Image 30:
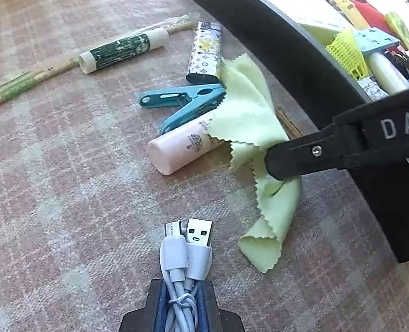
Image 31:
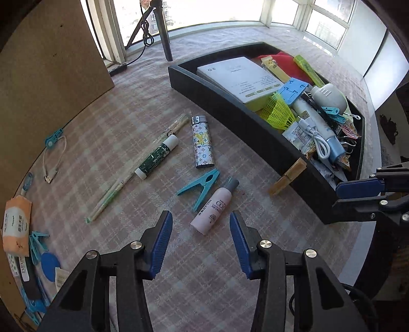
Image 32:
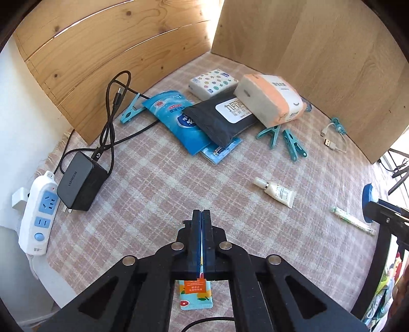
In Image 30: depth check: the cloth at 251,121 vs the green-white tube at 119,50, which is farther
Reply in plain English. the green-white tube
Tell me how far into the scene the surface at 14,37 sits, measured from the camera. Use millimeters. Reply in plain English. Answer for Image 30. I'd estimate 189 mm.
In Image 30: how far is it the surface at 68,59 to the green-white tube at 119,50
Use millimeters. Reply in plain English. approx 39 mm
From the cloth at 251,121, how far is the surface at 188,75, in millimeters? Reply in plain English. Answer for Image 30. They're about 61 mm apart.
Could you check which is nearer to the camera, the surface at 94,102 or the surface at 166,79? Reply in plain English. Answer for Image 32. The surface at 94,102 is closer.
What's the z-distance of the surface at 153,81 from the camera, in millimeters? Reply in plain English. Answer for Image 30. Looks like 186 mm.
